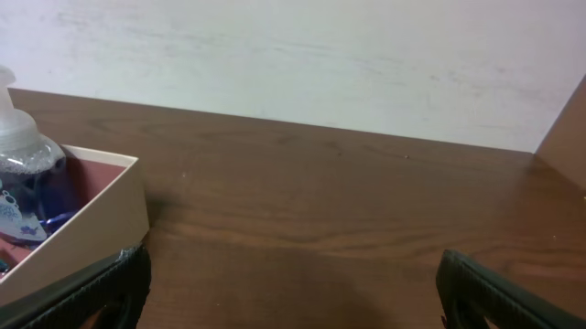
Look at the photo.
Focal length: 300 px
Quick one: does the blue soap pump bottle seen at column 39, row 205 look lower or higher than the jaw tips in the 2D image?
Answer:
The blue soap pump bottle seen at column 39, row 205 is higher in the 2D image.
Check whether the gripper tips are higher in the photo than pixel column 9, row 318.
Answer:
Yes.
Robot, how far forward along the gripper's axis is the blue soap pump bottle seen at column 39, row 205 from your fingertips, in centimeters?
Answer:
It's 13.6 cm.
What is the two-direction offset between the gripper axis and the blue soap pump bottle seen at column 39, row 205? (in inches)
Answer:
To center the blue soap pump bottle seen at column 39, row 205 on the tool axis, the gripper moves 8.3 in left and 2.5 in down.
